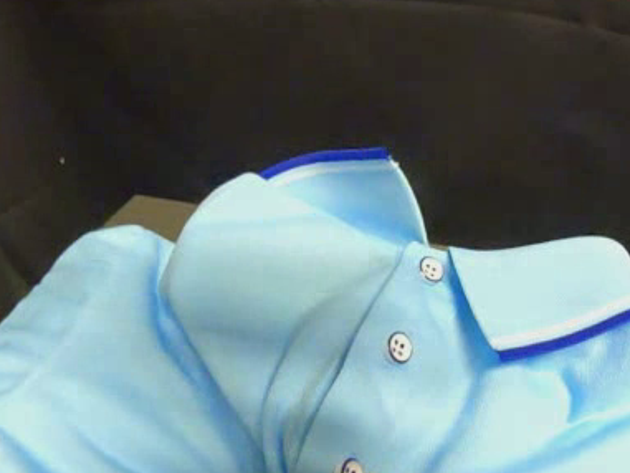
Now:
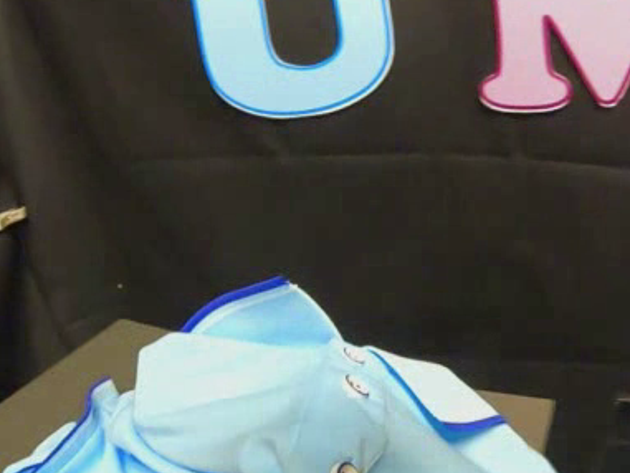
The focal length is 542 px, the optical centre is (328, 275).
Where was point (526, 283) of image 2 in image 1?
[577, 167]
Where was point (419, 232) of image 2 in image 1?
[465, 99]
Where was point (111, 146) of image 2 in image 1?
out of view
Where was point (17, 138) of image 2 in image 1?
out of view
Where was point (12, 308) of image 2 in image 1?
out of view
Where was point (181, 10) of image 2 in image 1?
out of view
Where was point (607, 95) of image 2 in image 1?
out of view
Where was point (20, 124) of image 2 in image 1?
out of view
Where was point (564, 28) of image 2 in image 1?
out of view
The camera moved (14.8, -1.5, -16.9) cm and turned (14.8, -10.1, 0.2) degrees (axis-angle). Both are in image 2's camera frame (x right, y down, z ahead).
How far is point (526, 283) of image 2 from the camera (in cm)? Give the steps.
Same point in image 1: (577, 167)
Lens distortion: too large to triangulate
Estimated depth ≈ 78.6 cm
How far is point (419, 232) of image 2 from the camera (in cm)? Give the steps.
Same point in image 1: (465, 99)
Lens distortion: too large to triangulate
Estimated depth ≈ 80.8 cm
